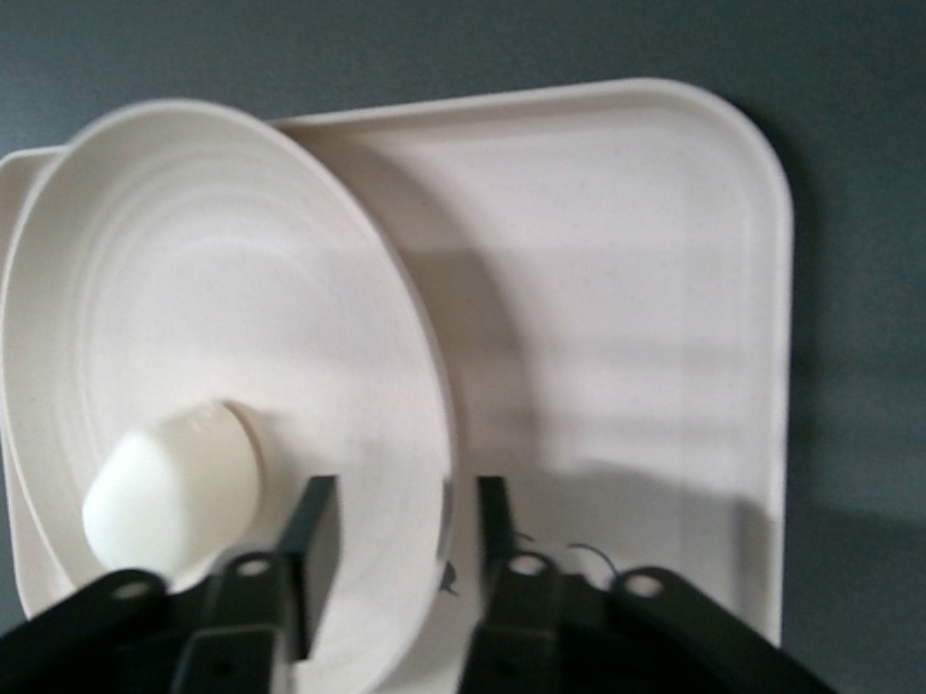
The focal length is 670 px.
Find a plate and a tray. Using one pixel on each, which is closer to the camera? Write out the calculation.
Plate: at (194, 264), depth ≈ 23.9 cm
Tray: at (589, 235), depth ≈ 17.4 cm
Compare the depths: 17.4 < 23.9
Closer to the camera: tray
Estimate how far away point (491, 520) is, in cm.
13.8
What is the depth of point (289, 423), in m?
0.23
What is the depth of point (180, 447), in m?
0.21
